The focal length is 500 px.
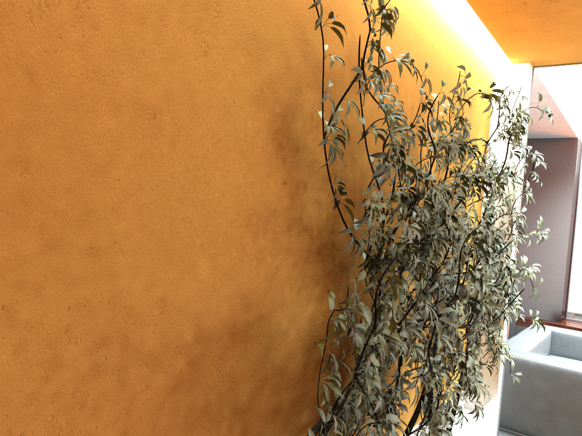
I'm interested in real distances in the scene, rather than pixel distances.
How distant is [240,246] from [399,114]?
867 mm

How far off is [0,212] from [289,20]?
1180mm

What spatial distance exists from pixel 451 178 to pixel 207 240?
227 cm

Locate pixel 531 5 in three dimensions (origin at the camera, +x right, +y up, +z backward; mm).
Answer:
(1400, 1238, -2938)

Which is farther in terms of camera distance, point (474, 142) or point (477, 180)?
point (474, 142)

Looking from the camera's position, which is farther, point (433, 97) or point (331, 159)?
point (433, 97)

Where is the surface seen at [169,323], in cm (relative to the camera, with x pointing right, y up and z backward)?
(-35, -30, -146)

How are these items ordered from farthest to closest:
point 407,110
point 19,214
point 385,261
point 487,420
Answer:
point 487,420 → point 407,110 → point 385,261 → point 19,214

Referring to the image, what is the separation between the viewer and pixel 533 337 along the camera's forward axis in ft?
16.7

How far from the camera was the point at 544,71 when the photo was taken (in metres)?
4.35

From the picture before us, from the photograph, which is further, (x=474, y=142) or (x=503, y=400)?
(x=503, y=400)

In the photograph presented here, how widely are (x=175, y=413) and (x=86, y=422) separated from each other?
306 mm

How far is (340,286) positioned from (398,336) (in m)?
0.74

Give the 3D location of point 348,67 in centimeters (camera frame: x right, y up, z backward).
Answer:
(24, 64, -216)

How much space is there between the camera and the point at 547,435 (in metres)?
4.07

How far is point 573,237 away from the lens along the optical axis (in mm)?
6844

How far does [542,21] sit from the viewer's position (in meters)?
3.14

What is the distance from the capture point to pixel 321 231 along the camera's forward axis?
6.86 ft

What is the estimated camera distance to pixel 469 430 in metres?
3.29

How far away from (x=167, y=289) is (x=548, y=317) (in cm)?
641

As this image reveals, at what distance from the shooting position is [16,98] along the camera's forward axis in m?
1.06

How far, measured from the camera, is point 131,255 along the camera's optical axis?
133 cm

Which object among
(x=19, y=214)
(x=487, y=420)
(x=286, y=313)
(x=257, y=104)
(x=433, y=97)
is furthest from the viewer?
(x=487, y=420)
